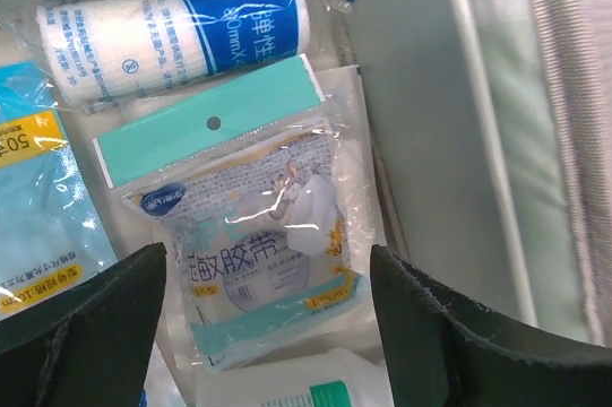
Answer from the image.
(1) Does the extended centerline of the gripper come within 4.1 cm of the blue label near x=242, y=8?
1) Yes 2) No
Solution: 2
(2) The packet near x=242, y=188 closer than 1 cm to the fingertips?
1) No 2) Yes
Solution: 1
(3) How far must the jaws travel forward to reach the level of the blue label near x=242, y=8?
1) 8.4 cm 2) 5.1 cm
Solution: 2
